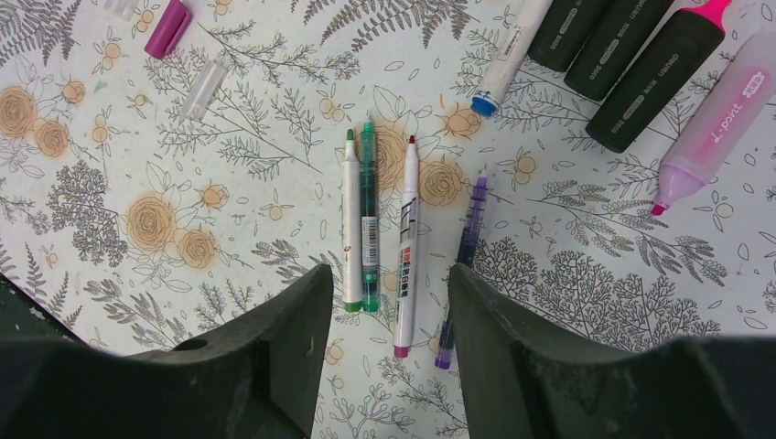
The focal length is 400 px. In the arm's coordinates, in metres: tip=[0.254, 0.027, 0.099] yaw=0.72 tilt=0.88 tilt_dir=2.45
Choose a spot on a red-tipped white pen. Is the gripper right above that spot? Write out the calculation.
Red-tipped white pen: at (407, 237)
Where the gripper would land: (421, 252)
Offset right in the picture ≈ -0.007 m
Offset up in the picture ≈ 0.009 m
Picture right, in the arm's axes = (cos(yaw), sin(yaw)) = (cos(0.72), sin(0.72)) = (0.752, 0.659)
Picture up, in the arm's axes = (-sin(yaw), cos(yaw)) = (-0.659, 0.752)
Move = offset right × picture right + offset up × picture up = -0.007 × (0.752, 0.659) + 0.009 × (-0.659, 0.752) = (-0.011, 0.002) m
New position = tip + move = (0.254, 0.027) + (-0.011, 0.002) = (0.243, 0.029) m
Length of the move = √((-0.011)² + 0.002²) = 0.011 m
Lined up (within 0.02 m)? 0.011 < 0.02, so yes
